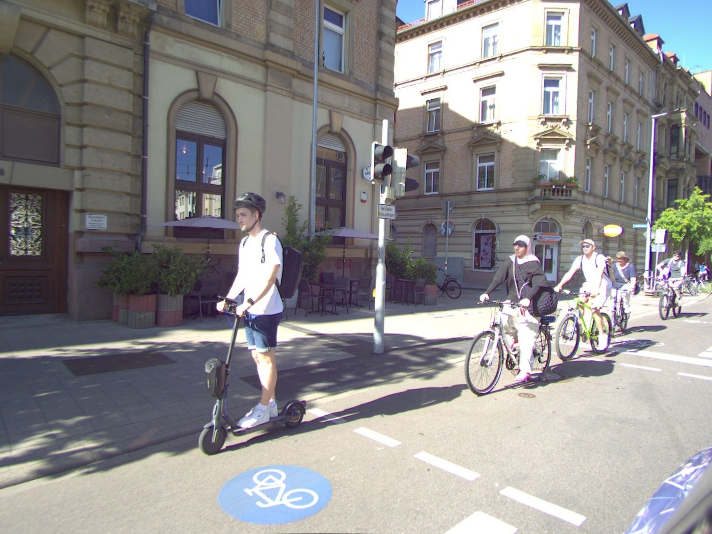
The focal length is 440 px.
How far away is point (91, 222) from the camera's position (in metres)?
8.47

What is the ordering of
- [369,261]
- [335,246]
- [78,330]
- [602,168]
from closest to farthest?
[78,330] → [335,246] → [369,261] → [602,168]

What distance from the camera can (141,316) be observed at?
26.0 feet

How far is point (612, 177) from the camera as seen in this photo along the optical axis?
2923 centimetres

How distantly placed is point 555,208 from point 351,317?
19.1m

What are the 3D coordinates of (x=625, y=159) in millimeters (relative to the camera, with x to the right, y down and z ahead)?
(17548, -6784, 30110)

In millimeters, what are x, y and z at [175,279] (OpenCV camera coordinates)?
(-3434, 232, 8161)

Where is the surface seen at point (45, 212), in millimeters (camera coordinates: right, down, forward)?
(-6276, -1063, 8506)

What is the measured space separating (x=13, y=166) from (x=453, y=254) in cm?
2281

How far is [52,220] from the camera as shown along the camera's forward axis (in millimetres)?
8613

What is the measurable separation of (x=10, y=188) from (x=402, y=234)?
23.8m

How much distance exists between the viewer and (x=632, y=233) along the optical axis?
31.6 meters

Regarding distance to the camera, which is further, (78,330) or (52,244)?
(52,244)

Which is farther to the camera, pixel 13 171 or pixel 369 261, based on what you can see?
pixel 369 261

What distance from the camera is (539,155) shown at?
2493 cm

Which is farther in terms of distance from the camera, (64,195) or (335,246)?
(335,246)

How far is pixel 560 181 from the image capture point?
2405 centimetres

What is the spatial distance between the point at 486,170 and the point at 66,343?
24659 mm

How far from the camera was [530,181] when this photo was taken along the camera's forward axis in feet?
82.0

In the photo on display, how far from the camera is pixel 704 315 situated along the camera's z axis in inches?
528

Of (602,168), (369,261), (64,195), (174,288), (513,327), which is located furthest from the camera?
(602,168)

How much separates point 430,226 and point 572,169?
847cm

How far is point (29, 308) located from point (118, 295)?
1931 mm
